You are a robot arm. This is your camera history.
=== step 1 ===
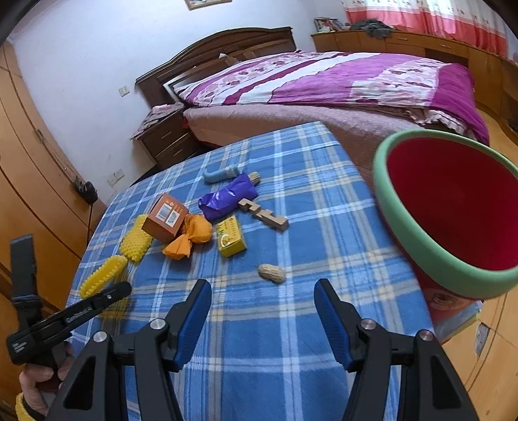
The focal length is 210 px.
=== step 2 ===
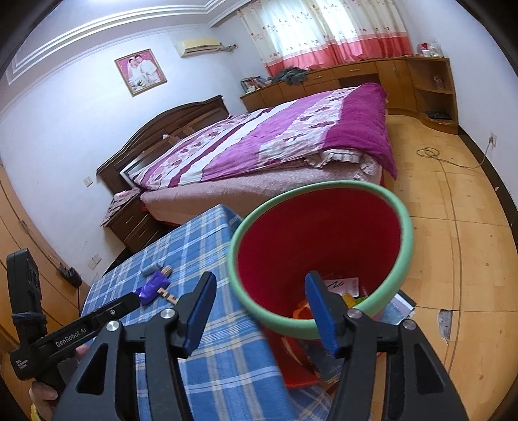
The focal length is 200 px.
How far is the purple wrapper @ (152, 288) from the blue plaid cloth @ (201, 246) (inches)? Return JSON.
{"answer_in": 5.2}
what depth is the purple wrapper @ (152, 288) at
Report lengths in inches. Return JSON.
{"answer_in": 12.6}
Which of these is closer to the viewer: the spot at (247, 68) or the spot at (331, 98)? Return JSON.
{"answer": "spot at (331, 98)"}
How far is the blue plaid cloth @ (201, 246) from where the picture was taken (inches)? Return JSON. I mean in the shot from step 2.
{"answer_in": 15.4}
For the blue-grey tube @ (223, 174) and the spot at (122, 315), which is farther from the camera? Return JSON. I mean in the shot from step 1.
{"answer": "blue-grey tube @ (223, 174)"}
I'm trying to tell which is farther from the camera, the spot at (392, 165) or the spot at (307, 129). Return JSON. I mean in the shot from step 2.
{"answer": "spot at (307, 129)"}
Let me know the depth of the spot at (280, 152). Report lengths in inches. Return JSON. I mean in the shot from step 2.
{"answer_in": 27.5}
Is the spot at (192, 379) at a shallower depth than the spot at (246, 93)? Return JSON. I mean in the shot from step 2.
{"answer": true}
